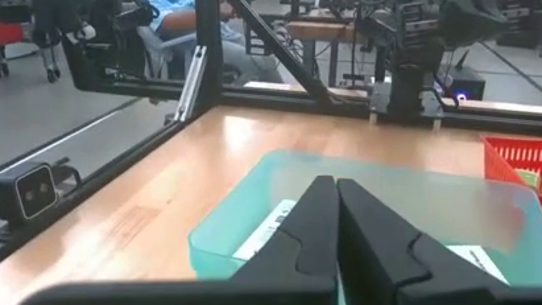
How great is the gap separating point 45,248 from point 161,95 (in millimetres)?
487

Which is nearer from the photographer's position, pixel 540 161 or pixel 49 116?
pixel 540 161

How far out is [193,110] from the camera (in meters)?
0.769

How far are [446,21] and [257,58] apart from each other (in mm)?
1722

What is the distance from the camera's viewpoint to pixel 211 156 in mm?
607

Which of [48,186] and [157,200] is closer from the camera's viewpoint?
[48,186]

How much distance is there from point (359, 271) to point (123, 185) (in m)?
0.484

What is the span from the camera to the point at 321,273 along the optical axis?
0.203 ft

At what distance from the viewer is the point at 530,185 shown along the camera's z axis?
0.456 metres

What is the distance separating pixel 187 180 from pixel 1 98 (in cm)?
358.0

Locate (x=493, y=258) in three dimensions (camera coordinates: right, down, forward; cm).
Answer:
(20.9, 9.9, 39.0)

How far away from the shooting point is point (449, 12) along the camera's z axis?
545mm

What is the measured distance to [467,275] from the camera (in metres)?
0.063

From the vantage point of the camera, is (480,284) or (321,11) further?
(321,11)

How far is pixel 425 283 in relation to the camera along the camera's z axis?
2.38 inches

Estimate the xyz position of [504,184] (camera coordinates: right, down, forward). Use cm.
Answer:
(21.8, 3.0, 38.7)

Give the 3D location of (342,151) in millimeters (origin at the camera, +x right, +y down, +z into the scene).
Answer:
(106, -2, 630)

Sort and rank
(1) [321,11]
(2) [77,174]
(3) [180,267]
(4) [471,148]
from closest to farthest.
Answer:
(3) [180,267], (2) [77,174], (4) [471,148], (1) [321,11]

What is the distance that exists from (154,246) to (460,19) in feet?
1.493

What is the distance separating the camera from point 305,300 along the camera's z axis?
0.036 meters

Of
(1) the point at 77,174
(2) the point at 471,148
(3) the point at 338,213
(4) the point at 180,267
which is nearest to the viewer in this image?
(3) the point at 338,213

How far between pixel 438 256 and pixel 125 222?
1.400 ft

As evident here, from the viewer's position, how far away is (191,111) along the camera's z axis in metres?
0.758
